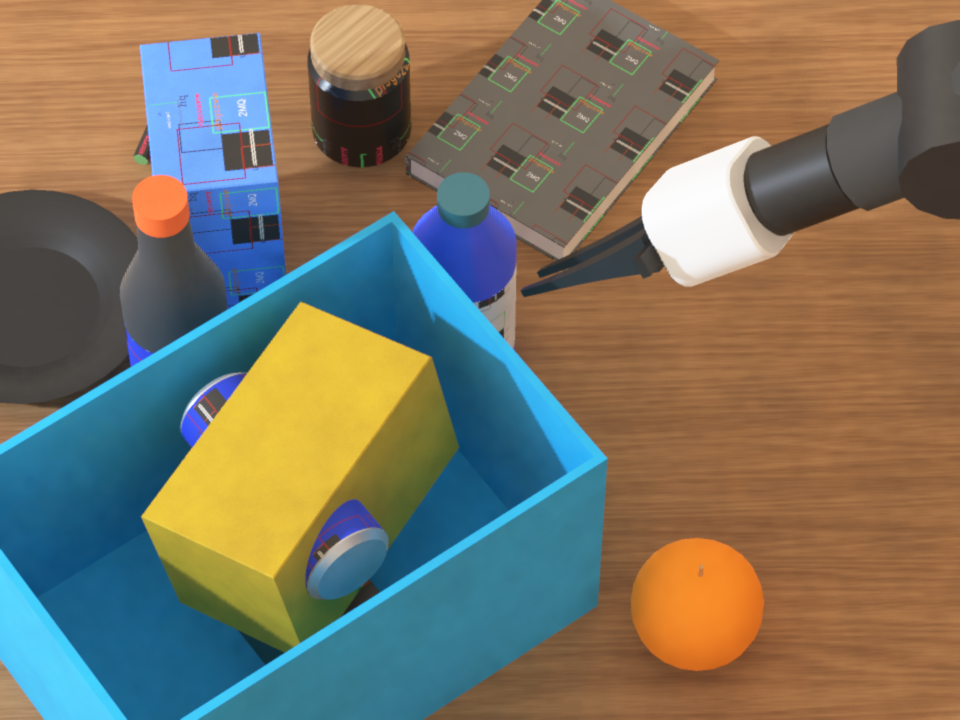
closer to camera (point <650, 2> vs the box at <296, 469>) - the box at <296, 469>
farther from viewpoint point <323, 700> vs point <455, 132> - point <455, 132>
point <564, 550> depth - 1.9 meters
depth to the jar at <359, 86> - 2.1 meters
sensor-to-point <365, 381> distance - 1.9 meters
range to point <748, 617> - 1.9 meters
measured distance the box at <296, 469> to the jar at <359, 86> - 0.3 meters
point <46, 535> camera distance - 1.9 meters
